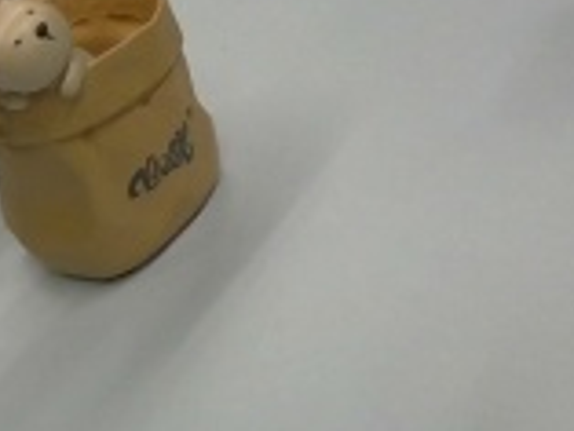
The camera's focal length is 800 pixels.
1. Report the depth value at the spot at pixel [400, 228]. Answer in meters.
Looks like 0.269 meters.
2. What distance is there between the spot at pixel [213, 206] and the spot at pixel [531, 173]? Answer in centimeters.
About 11.2 centimeters.
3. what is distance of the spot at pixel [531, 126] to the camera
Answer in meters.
Close to 0.295 meters.
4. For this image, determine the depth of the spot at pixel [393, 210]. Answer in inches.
Approximately 10.9 inches.
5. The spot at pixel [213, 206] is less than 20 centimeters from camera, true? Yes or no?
No.
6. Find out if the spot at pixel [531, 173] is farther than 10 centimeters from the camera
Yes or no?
Yes.
